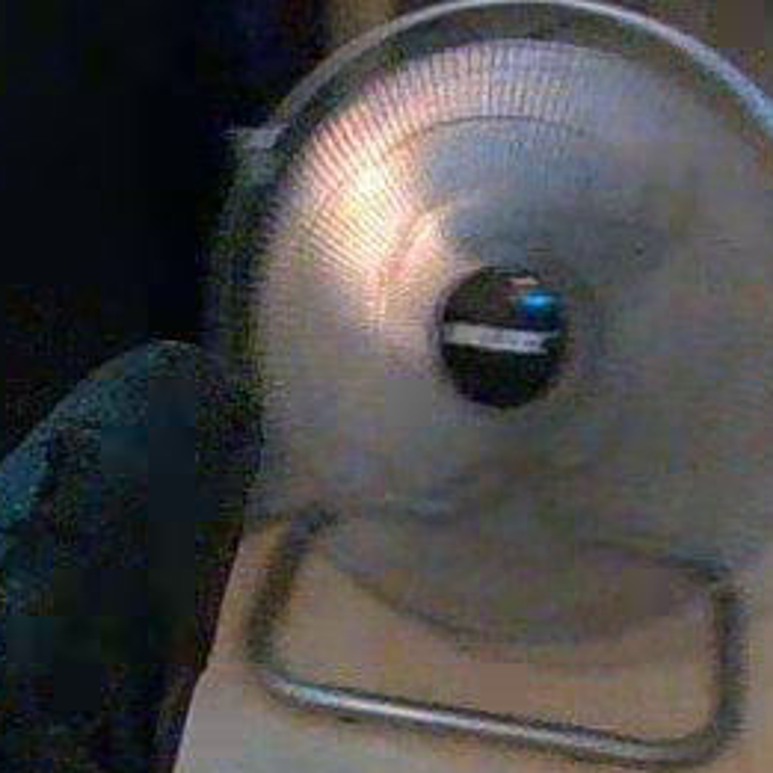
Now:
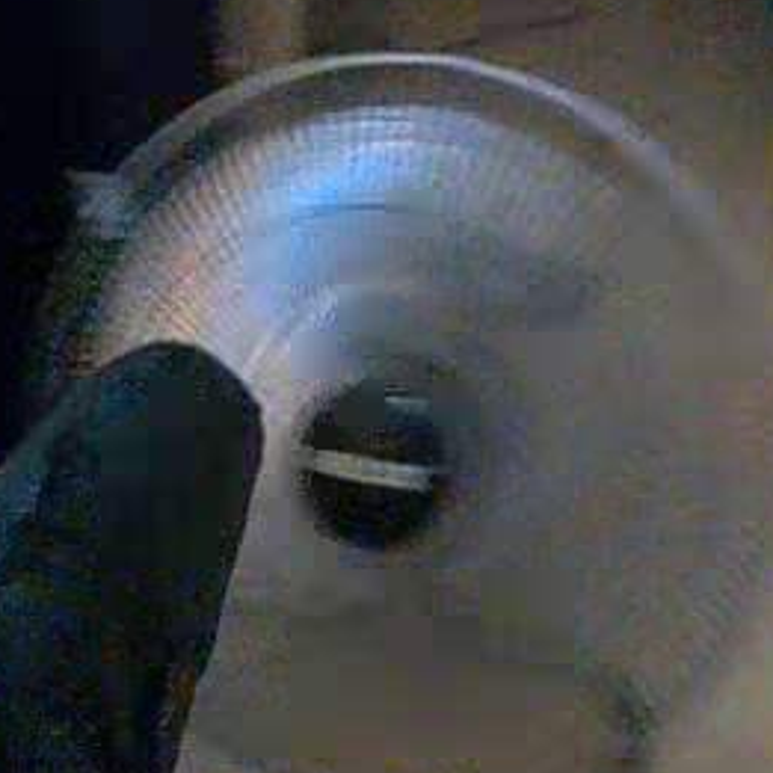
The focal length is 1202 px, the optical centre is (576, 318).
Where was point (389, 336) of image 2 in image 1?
[511, 232]
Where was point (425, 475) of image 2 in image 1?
[550, 341]
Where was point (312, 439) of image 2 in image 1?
[449, 316]
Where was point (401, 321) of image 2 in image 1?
[519, 219]
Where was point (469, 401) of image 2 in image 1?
[579, 283]
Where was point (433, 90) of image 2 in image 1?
[541, 22]
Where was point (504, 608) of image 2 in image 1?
[615, 461]
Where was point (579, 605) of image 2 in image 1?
[677, 457]
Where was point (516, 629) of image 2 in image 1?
[625, 479]
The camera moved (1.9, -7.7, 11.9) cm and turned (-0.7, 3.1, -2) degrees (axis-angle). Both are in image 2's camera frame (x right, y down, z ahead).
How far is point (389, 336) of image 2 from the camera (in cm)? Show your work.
Match in image 1: (511, 232)
Lens distortion: small
Without the rotation = (511, 232) rotated by (0.7, -3.1, 2) degrees = (449, 213)
Shift in y = 213 - 336 = -123 px
Pixels from centre = 213 - 318 = -105 px
Depth = (focal length * move down - pixels from centre * move ahead) / shift = (1202 * (-7.7) - (-105) * 11.9) / (-123) = (-9255.4 - (-1249.5)) / (-123) = -8005.9 / (-123) = 65.1 cm
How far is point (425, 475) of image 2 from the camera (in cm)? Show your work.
Match in image 1: (550, 341)
Lens distortion: small
Without the rotation = (550, 341) rotated by (0.7, -3.1, 2) degrees = (484, 324)
Shift in y = 324 - 475 = -151 px
Pixels from centre = 324 - 318 = 6 px
Depth = (focal length * move down - pixels from centre * move ahead) / shift = (1202 * (-7.7) - 6 * 11.9) / (-151) = (-9255.4 - 71.4) / (-151) = -9326.8 / (-151) = 61.8 cm
